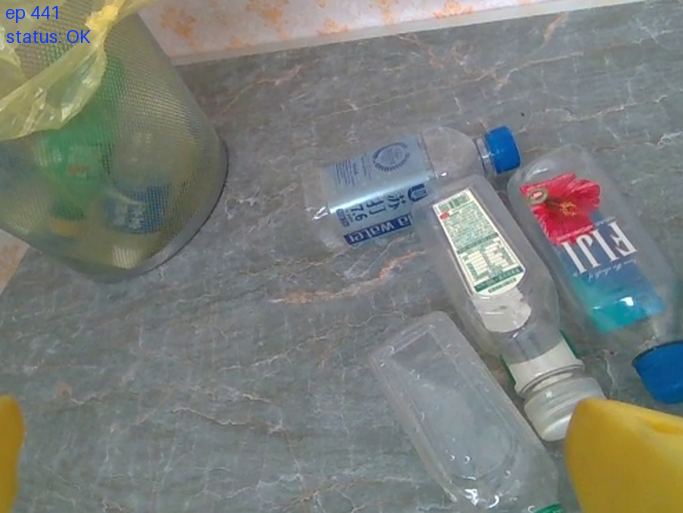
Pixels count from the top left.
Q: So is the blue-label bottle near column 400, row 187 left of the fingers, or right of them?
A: Right.
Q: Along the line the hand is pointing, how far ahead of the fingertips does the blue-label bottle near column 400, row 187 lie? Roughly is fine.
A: 0.29 m.
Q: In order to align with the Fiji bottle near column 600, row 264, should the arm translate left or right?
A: Right.
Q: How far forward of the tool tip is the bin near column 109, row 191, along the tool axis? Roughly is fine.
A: 0.35 m.
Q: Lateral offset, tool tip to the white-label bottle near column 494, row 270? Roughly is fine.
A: Right 0.12 m.
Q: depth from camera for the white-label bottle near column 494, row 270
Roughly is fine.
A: 0.32 m.
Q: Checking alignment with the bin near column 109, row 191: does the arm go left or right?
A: Left.
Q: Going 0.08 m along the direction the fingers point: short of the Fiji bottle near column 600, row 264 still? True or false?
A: True.
